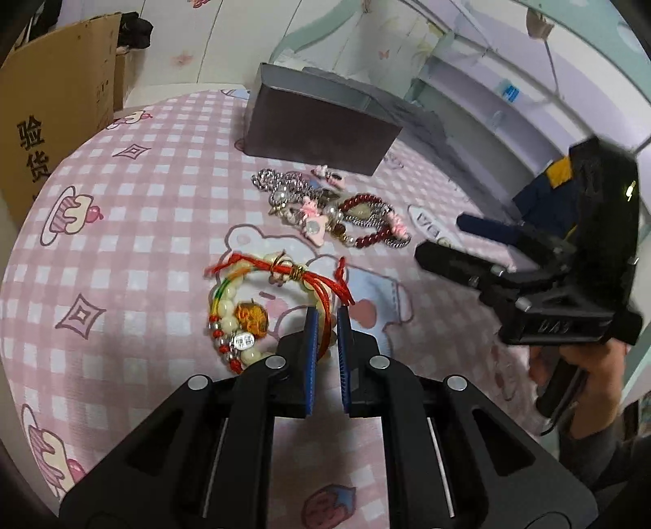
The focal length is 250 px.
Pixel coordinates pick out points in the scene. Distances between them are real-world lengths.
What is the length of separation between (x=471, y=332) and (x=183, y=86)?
1.427m

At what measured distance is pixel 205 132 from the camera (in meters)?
0.201

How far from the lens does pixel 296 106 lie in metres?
0.178

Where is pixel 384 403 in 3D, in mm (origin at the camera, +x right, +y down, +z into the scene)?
(16, 44, 62)

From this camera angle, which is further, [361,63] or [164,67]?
[361,63]

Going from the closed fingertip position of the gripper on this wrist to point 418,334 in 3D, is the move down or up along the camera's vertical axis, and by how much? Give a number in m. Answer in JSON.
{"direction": "down", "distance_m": 0.022}

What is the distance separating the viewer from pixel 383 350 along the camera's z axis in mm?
140

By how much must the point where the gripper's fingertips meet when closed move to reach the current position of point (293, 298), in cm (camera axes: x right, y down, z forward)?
(-1.9, -0.8, 0.8)

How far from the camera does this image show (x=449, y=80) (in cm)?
135.6

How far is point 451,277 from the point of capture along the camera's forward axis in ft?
0.383

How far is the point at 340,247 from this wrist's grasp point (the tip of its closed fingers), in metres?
0.062

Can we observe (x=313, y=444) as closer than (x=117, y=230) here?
Yes

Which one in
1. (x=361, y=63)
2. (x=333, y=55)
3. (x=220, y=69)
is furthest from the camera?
(x=361, y=63)

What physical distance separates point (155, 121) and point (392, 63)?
1782mm

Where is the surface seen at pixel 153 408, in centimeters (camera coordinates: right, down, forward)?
(-7.5, 6.8, 7.2)

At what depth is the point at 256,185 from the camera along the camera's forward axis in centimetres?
18.2

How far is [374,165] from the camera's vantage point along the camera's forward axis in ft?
0.825

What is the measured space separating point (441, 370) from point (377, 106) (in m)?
0.272

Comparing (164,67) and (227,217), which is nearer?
(227,217)

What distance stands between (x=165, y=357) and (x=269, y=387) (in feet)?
0.203

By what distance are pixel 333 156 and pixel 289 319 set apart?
16.4cm

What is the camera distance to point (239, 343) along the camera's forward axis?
0.104 metres

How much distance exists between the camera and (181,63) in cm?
82.7

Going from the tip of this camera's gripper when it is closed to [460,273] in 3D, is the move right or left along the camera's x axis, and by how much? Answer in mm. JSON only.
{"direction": "right", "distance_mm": 66}

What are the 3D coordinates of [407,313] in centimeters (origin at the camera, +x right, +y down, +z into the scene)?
(5.6, 4.4, 16.6)

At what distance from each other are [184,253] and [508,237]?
0.782ft

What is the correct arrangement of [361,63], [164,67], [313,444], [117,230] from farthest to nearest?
1. [361,63]
2. [164,67]
3. [117,230]
4. [313,444]
